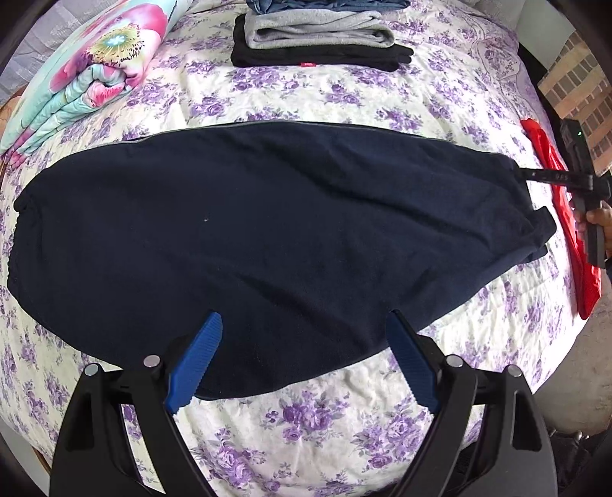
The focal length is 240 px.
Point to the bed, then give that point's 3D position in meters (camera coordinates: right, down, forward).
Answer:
[325, 421], at (0.019, 0.142, 0.158)

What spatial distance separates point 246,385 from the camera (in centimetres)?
15.0

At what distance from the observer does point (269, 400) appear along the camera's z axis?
0.16 m

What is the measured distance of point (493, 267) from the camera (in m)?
0.19

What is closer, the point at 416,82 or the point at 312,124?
the point at 312,124

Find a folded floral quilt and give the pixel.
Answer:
(88, 77)

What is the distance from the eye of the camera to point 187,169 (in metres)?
0.18

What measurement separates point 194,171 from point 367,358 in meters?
0.22

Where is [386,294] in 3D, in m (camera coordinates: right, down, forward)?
(0.066, 0.034, 0.177)

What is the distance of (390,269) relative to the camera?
182 millimetres

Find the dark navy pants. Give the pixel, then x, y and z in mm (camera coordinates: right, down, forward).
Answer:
(268,229), at (-27, -16, 179)

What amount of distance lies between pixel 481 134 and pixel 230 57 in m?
0.40

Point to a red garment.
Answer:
[570,229]

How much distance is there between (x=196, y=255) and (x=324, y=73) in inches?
10.90

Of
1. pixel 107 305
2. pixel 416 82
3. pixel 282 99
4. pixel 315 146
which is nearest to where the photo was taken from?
pixel 107 305

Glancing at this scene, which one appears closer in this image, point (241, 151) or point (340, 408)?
point (340, 408)

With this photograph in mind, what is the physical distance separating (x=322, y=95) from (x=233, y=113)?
0.355 feet

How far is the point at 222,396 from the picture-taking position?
15.0 cm

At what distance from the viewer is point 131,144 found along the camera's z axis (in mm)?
173

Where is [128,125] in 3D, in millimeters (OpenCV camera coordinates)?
(-213, -153, 196)

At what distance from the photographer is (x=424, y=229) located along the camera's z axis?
0.638ft
